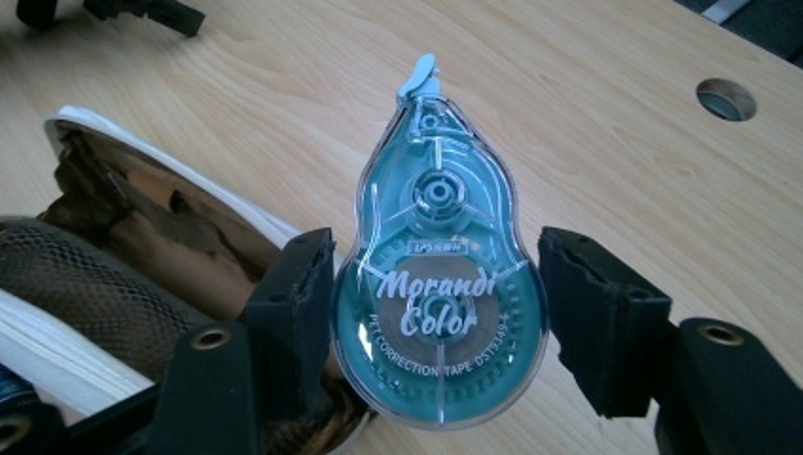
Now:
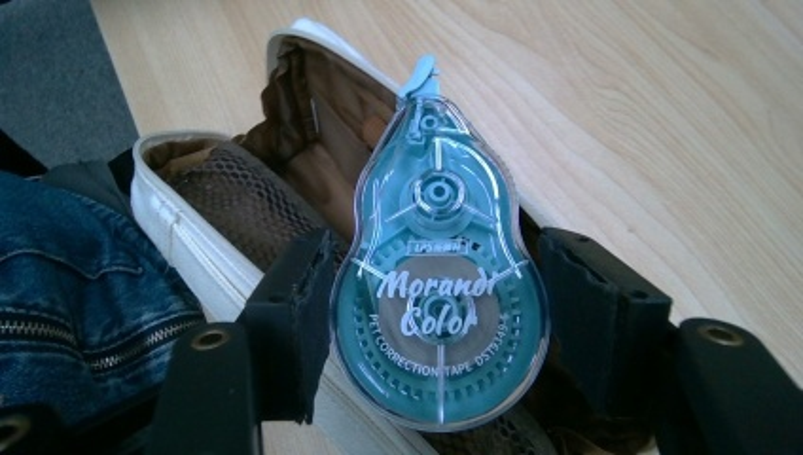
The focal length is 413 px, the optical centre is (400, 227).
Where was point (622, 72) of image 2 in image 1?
[391, 107]
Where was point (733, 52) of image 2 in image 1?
[470, 79]
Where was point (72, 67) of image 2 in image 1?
out of view
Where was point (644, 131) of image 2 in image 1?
hidden
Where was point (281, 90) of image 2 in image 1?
[74, 167]
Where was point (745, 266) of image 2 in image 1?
hidden
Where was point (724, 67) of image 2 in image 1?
[465, 90]
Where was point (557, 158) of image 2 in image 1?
[348, 180]
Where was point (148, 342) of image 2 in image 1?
out of view
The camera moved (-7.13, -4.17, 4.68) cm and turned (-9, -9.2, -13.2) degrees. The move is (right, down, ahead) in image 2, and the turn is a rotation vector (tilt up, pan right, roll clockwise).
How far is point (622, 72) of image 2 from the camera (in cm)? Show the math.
Match in image 1: (391, 107)
Lens distortion: small
Corrected for the turn = (391, 107) rotated by (9, 9.2, 13.2) degrees = (497, 40)
Disparity in x = 497 - 622 = -125 px
Pixels from centre = 497 - 400 = 97 px
Depth = (focal length * move right - pixels from centre * move ahead) / disparity = (413 * (-7.13) - 97 * 4.68) / (-125) = (-2944.69 - 453.96) / (-125) = -3398.65 / (-125) = 27.2 cm
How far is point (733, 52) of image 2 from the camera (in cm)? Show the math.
Match in image 1: (470, 79)
Lens distortion: small
Corrected for the turn = (470, 79) rotated by (9, 9.2, 13.2) degrees = (593, 23)
Disparity in x = 593 - 733 = -140 px
Pixels from centre = 593 - 400 = 193 px
Depth = (focal length * move right - pixels from centre * move ahead) / disparity = (413 * (-7.13) - 193 * 4.68) / (-140) = (-2944.69 - 903.24) / (-140) = -3847.93 / (-140) = 27.5 cm
